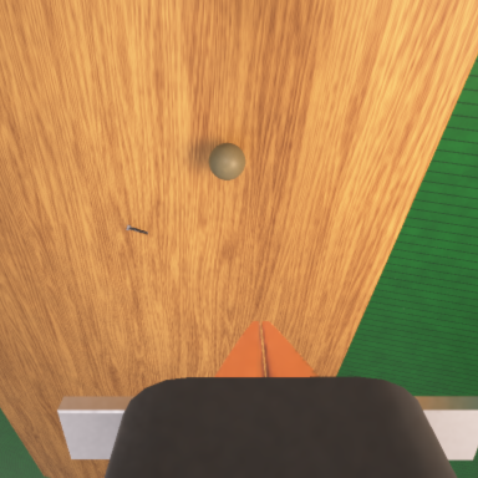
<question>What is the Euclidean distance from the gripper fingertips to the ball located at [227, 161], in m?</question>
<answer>Something like 0.304 metres.</answer>
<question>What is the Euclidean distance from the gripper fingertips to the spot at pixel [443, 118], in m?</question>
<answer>Something like 0.360 metres.</answer>
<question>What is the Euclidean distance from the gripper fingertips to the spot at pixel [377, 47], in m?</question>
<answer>Something like 0.333 metres.</answer>
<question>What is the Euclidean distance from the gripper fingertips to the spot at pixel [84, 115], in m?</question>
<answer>Something like 0.413 metres.</answer>
